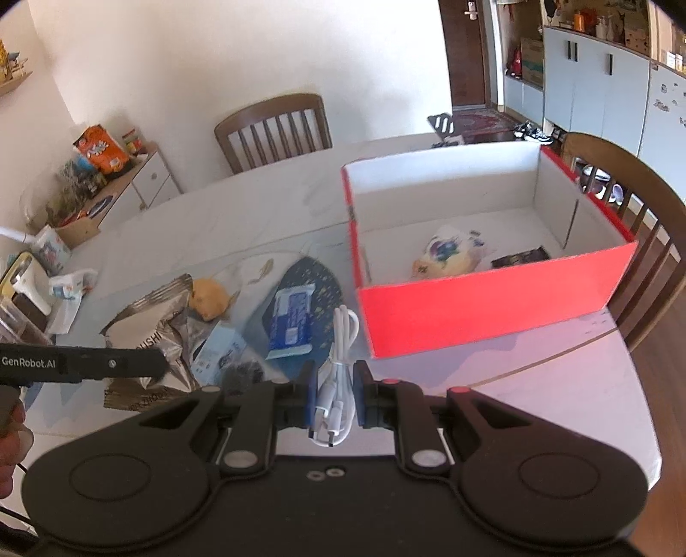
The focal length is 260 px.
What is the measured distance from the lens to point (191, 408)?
75 millimetres

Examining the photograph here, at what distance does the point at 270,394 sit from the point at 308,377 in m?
0.024

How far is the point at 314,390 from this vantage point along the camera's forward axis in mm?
105

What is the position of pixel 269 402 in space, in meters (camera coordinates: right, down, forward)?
(-0.024, 0.037, 0.081)

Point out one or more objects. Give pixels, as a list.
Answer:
- pale pouch (450, 253)
- coiled white cable (339, 364)
- blue packet (292, 321)
- yellow toy (210, 298)
- dark packet (521, 257)
- red box (480, 309)

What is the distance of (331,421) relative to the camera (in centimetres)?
11.4

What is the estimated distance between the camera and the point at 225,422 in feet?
0.263

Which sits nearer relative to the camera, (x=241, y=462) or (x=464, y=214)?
(x=241, y=462)

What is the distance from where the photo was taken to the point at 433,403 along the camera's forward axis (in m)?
0.084

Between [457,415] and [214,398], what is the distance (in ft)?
0.275

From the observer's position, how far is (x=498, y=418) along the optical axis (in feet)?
0.229

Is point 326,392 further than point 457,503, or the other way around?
point 326,392

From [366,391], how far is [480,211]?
0.336 meters

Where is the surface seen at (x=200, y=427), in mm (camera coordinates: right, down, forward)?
(-42, 41, 64)

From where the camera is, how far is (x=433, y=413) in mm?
83

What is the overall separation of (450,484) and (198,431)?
6.9cm

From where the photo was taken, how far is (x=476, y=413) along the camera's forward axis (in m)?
0.071

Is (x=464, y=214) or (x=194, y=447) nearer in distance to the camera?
(x=194, y=447)
